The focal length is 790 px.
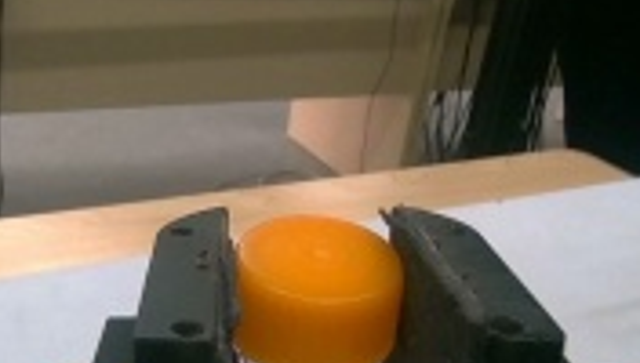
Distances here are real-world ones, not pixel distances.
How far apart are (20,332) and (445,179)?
15.10 inches

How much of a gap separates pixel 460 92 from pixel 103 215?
1567 millimetres

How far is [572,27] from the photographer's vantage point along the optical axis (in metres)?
1.587

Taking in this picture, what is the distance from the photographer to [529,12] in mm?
1550

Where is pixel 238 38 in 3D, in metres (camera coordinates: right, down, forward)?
(-0.176, -0.297, 1.685)

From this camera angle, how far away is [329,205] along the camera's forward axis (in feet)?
1.878

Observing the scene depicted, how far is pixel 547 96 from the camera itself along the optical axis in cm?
165.3

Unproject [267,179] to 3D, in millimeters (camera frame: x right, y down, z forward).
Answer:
(-152, -2, 2208)

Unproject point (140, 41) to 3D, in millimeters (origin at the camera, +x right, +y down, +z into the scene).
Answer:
(-363, -278, 1587)

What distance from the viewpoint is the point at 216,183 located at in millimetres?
2139

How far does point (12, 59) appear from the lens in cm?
147.7

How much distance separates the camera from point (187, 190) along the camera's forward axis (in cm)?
206.4

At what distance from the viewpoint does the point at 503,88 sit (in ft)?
5.272

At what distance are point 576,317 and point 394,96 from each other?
1.510 metres

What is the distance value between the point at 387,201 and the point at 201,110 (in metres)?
2.113

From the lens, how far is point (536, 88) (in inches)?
64.29
